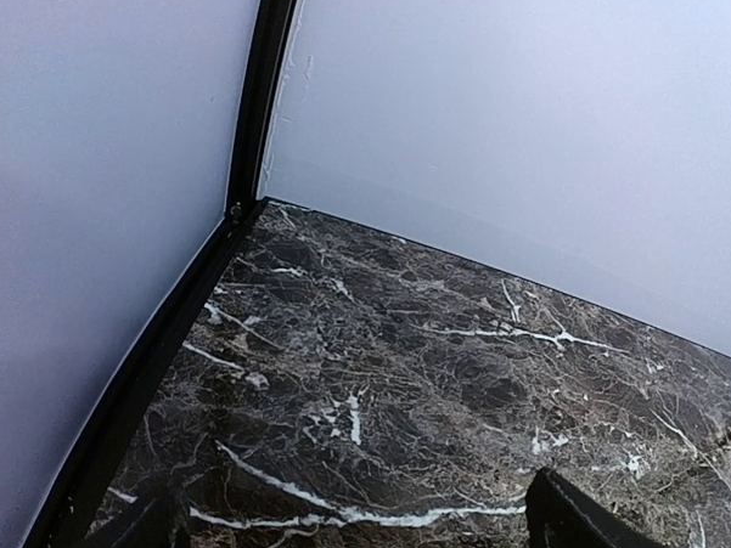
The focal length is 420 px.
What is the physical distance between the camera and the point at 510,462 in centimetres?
27.4

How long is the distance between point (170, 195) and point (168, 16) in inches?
5.63

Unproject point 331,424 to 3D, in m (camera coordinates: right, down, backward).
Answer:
(-0.022, 0.099, -0.263)

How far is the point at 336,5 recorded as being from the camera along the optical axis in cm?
36.2

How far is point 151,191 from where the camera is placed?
267mm

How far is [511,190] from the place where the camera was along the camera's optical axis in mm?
456

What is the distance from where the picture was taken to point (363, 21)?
36.9 centimetres

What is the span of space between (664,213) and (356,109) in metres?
0.407

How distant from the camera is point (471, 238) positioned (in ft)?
1.633

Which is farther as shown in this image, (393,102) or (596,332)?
(596,332)

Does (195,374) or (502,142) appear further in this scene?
(502,142)

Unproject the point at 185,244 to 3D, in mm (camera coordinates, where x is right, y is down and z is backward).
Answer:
(-170, -28, -369)

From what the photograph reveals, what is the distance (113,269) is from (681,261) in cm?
65.7

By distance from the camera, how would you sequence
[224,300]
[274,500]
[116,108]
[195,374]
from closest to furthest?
[116,108]
[274,500]
[195,374]
[224,300]

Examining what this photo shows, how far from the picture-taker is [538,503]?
0.085 meters

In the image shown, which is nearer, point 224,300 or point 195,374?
point 195,374

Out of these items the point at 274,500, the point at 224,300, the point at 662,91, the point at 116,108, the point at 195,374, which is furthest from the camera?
the point at 662,91

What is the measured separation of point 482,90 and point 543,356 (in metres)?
0.277

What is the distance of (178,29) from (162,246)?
0.559 ft

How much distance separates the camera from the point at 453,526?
0.737 ft

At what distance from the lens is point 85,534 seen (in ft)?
0.498

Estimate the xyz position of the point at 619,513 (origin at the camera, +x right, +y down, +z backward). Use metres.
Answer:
(0.207, 0.191, -0.255)

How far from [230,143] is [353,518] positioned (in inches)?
14.58
